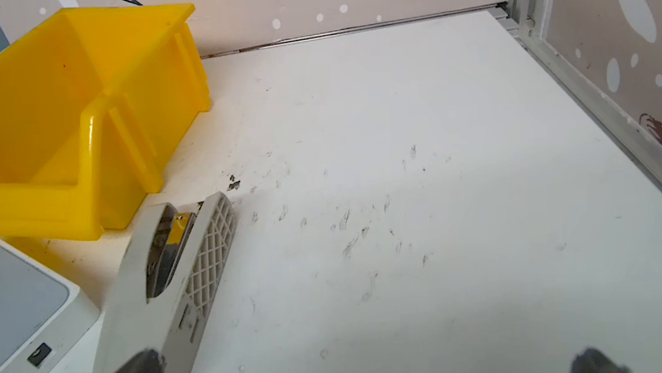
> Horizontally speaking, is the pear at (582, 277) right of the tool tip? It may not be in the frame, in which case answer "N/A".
N/A
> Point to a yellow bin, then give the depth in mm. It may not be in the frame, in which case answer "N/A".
(54, 127), 334 millimeters
